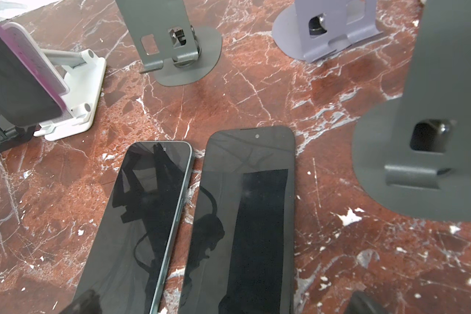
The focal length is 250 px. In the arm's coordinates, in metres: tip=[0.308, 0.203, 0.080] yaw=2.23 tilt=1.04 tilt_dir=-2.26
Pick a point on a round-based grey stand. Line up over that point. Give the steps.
Round-based grey stand: pixel (460, 201)
Where the gripper would land: (256, 307)
Error right in the image ≈ 0.122 m
Error up in the image ≈ 0.047 m
Image right, in the arm's axes = (cos(yaw), sin(yaw)) = (cos(2.23), sin(2.23)) = (-0.612, 0.790)
Image up, in the arm's axes = (-sin(yaw), cos(yaw)) = (-0.790, -0.612)
Move = error right × image right + error up × image up = 0.122 × (-0.612, 0.790) + 0.047 × (-0.790, -0.612) = (-0.112, 0.068) m
New position = tip + move = (0.308, 0.203) + (-0.112, 0.068) = (0.196, 0.271) m
Distance to move = √((-0.112)² + 0.068²) = 0.131 m
Lined up before the move (within 0.02 m)? 0.131 ≥ 0.02, so no
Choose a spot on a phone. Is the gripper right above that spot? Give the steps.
Phone: pixel (235, 308)
Where the gripper would land: (256, 307)
Error right in the image ≈ -0.012 m
Error up in the image ≈ 0.001 m
Image right, in the arm's axes = (cos(yaw), sin(yaw)) = (cos(2.23), sin(2.23)) = (-0.612, 0.790)
Image up, in the arm's axes = (-sin(yaw), cos(yaw)) = (-0.790, -0.612)
Move = error right × image right + error up × image up = -0.012 × (-0.612, 0.790) + 0.001 × (-0.790, -0.612) = (0.007, -0.010) m
New position = tip + move = (0.308, 0.203) + (0.007, -0.010) = (0.315, 0.193) m
Distance to move = √(0.007² + (-0.010)²) = 0.012 m
Lined up (within 0.02 m)? 0.012 < 0.02, so yes
